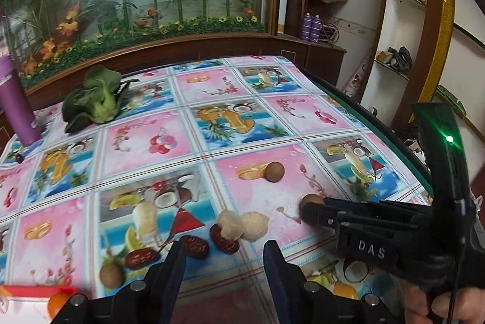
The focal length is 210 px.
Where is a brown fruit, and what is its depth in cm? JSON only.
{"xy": [196, 246], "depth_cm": 17.1}
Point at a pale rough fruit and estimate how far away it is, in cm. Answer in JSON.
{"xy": [255, 222], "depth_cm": 18.0}
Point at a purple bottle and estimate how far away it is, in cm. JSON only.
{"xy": [306, 22], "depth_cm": 98.3}
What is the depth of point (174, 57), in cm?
98.5
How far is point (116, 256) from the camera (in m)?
0.18
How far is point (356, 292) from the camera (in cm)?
15.1
